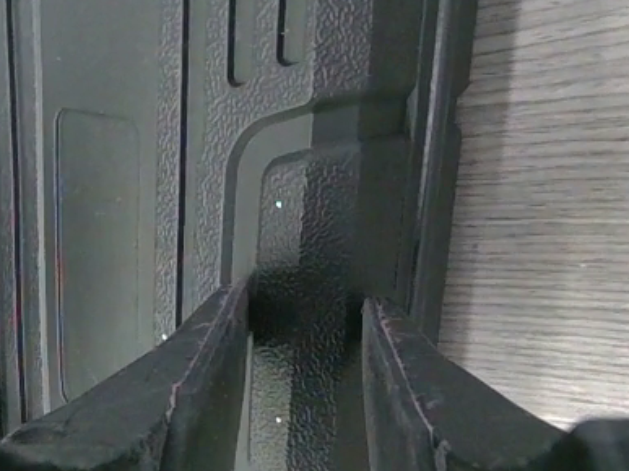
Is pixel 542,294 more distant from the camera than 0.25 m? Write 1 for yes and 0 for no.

0

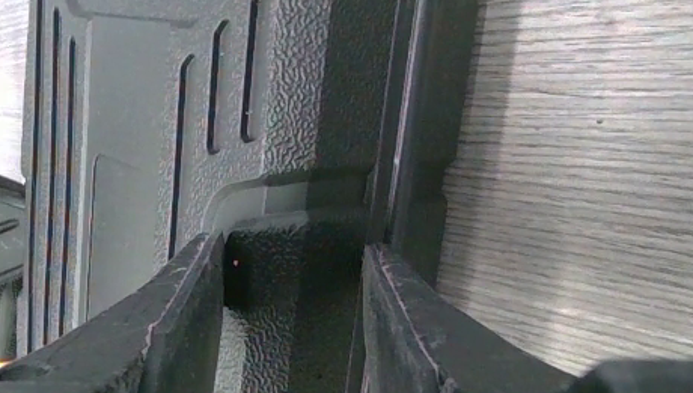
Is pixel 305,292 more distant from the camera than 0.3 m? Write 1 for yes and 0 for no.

0

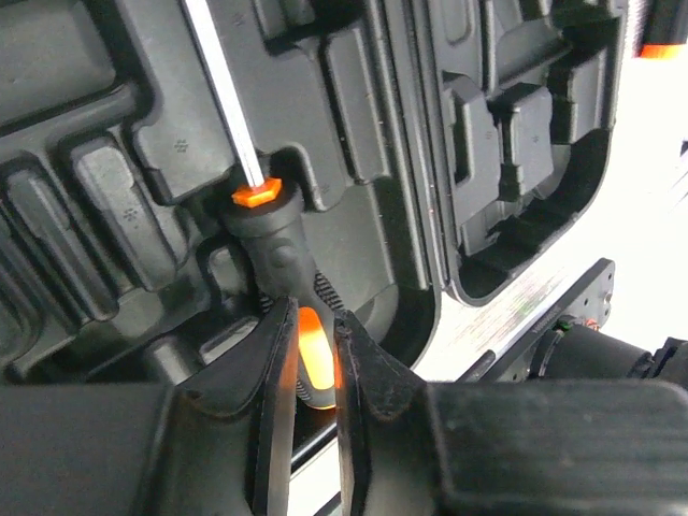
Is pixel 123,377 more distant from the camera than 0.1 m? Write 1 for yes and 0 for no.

1

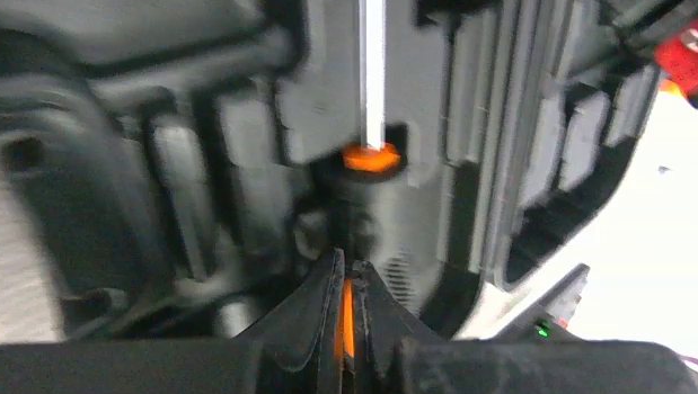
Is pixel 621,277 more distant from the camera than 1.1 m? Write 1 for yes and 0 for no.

0

